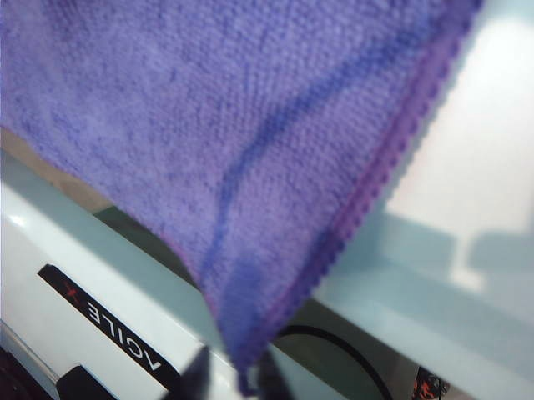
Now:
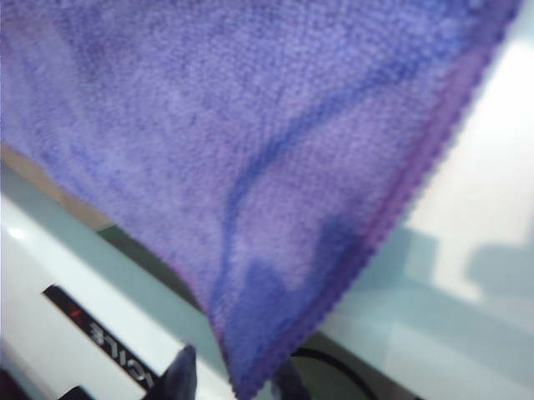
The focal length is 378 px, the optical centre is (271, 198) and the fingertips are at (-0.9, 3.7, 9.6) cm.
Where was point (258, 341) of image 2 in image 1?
[252, 309]
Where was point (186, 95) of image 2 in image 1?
[164, 48]
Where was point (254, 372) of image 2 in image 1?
[250, 341]
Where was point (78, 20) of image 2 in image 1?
out of view
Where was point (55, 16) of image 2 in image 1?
out of view
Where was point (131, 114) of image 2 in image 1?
[109, 74]
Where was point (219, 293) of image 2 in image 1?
[210, 263]
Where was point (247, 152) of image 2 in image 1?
[231, 109]
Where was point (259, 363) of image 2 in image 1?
[255, 331]
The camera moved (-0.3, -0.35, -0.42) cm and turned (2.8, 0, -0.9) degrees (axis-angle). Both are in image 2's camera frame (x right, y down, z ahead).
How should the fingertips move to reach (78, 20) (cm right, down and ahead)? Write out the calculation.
In image 1: out of view, so can't triangulate
Estimated depth: about 10.0 cm
Right of the camera = (x - centre x) * depth / focal length = (78 - 271) * 10.0 / 378 = -5.1 cm
Down from the camera = (y - centre y) * depth / focal length = (20 - 198) * 10.0 / 378 = -4.7 cm
Offset = (right, down, depth) - fingertips = (-5.1, -4.7, 10.0) - (-0.9, 3.7, 9.6) = (-4.2, -8.4, 0.4) cm
Between the fingers? no
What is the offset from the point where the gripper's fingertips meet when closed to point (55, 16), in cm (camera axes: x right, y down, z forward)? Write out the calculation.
In image 1: out of view, so can't triangulate
Estimated depth: about 10.4 cm
Right of the camera = (x - centre x) * depth / focal length = (55 - 271) * 10.4 / 378 = -5.9 cm
Down from the camera = (y - centre y) * depth / focal length = (16 - 198) * 10.4 / 378 = -5.0 cm
Offset = (right, down, depth) - fingertips = (-5.9, -5.0, 10.4) - (-0.9, 3.7, 9.6) = (-5.0, -8.7, 0.8) cm
Between the fingers? no
